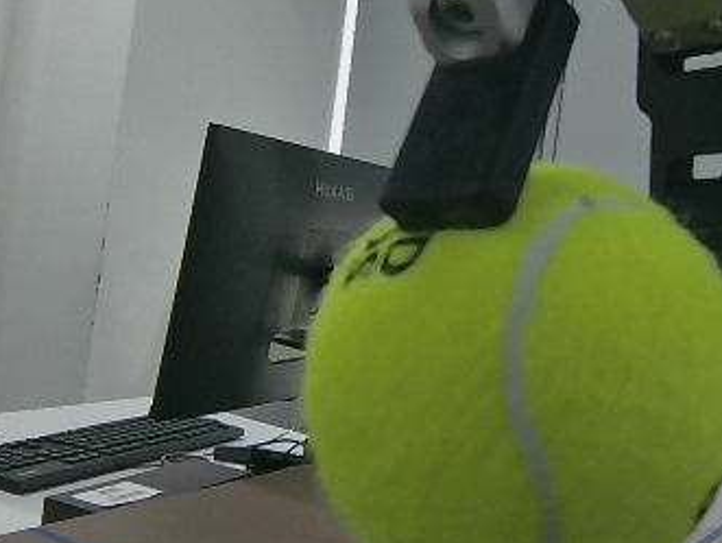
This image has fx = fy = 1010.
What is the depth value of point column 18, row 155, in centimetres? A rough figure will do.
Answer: 256
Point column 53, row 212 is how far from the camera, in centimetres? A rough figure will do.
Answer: 250
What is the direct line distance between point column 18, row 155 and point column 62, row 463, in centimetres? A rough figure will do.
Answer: 143
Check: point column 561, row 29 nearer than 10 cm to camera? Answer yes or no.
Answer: no
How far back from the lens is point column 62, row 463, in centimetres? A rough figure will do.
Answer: 131
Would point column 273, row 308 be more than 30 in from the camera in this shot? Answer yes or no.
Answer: yes
